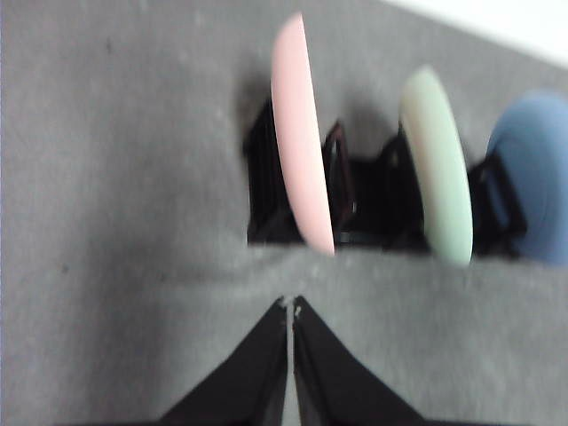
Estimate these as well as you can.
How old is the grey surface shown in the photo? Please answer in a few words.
Cannot be determined from the photo.
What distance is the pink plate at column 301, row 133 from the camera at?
Approximately 0.270 m.
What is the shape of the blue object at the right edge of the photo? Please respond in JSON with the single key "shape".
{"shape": "round"}
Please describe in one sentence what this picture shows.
The picture shows a black rack holding pink, green and blue plates upright on a speckled grey surface, with a dark gripper visible at the bottom edge.
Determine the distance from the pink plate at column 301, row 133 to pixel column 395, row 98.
Approximately 0.361 m.
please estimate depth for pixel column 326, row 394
Approximately 0.074 m.
